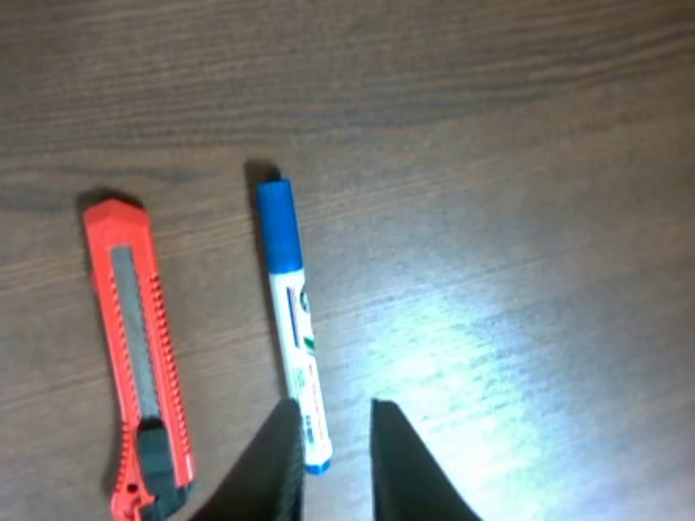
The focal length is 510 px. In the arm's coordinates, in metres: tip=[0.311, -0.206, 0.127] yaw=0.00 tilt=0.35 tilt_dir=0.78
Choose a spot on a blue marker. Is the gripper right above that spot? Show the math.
Blue marker: pixel (278, 225)
Spot straight below the gripper: (265, 265)
Offset right in the image ~ 0.005 m
Offset up in the image ~ 0.018 m
Image right, in the arm's axes = (cos(yaw), sin(yaw)) = (cos(0.00), sin(0.00)) = (1.000, 0.000)
Image up, in the arm's axes = (-sin(yaw), cos(yaw)) = (0.000, 1.000)
Move = offset right * image right + offset up * image up = 0.005 * (1.000, 0.000) + 0.018 * (0.000, 1.000) = (0.005, 0.018) m
New position = tip + move = (0.311, -0.206) + (0.005, 0.018) = (0.316, -0.188) m
Distance to move = sqrt(0.005**2 + 0.018**2) = 0.019 m
Lined up (within 0.02 m)? 0.019 < 0.02, so yes
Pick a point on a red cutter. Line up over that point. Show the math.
Red cutter: pixel (157, 455)
Spot straight below the gripper: (265, 265)
Offset right in the image ~ -0.049 m
Offset up in the image ~ -0.082 m
Image right, in the arm's axes = (cos(yaw), sin(yaw)) = (cos(0.00), sin(0.00)) = (1.000, 0.000)
Image up, in the arm's axes = (-sin(yaw), cos(yaw)) = (0.000, 1.000)
Move = offset right * image right + offset up * image up = -0.049 * (1.000, 0.000) + (-0.082) * (0.000, 1.000) = (-0.049, -0.082) m
New position = tip + move = (0.311, -0.206) + (-0.049, -0.082) = (0.262, -0.288) m
Distance to move = sqrt((-0.049)**2 + (-0.082)**2) = 0.096 m
Lined up already (within 0.02 m)? 0.096 >= 0.02, so no
